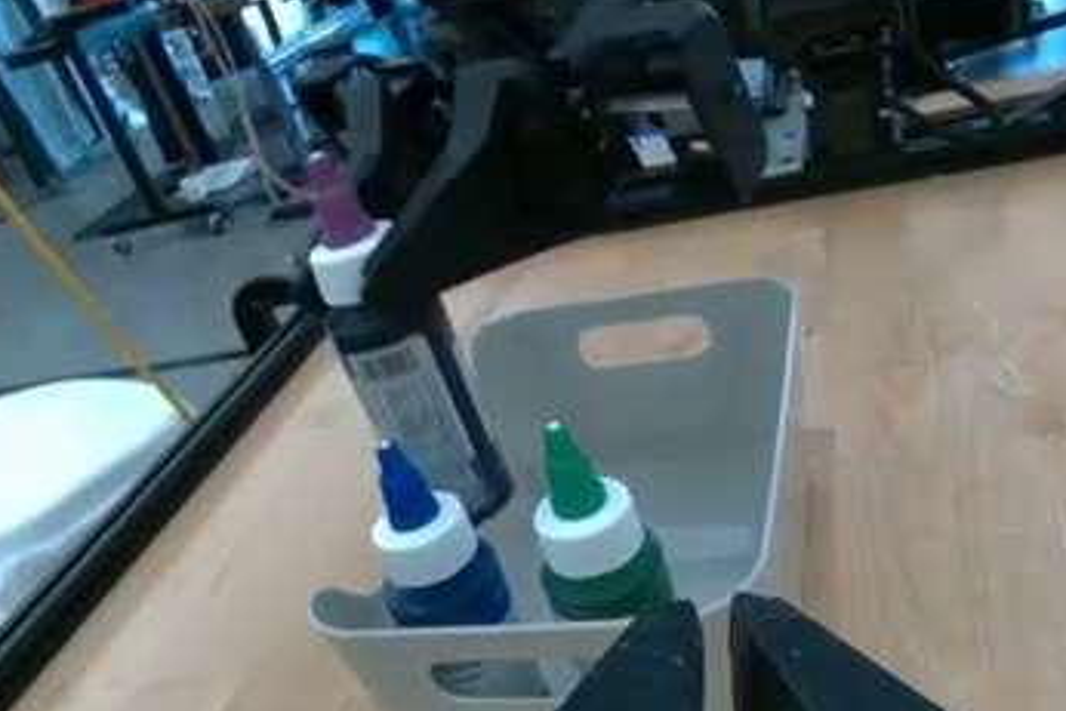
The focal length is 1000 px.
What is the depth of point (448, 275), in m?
0.287
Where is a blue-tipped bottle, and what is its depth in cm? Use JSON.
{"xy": [435, 558], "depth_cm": 27.9}
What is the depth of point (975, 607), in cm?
34.4
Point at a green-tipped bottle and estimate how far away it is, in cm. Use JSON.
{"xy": [608, 577], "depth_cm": 26.5}
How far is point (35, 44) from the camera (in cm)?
381.7
